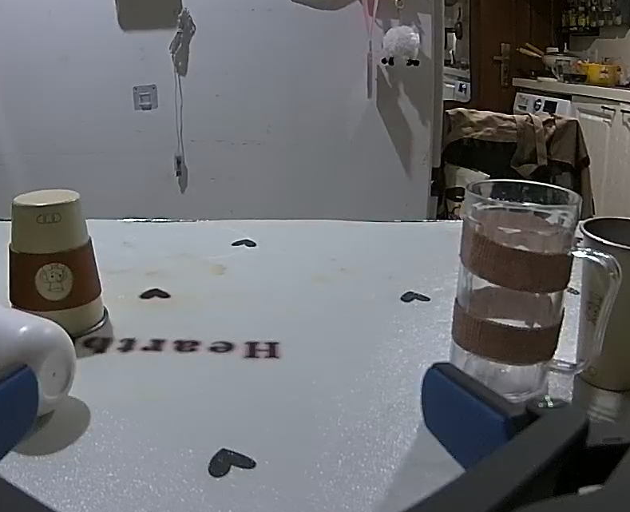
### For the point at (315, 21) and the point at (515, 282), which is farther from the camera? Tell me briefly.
The point at (315, 21), it's more distant.

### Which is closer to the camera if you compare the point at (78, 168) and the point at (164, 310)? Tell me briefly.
I'd say the point at (164, 310).

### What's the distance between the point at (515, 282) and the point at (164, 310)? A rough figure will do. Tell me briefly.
Roughly 1 foot in a straight line.

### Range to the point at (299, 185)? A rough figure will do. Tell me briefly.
The point at (299, 185) sits about 4 feet away.

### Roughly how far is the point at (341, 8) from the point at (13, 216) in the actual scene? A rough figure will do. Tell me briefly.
My estimate is 3 feet.

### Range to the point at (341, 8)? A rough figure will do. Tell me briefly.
4 feet from the camera.

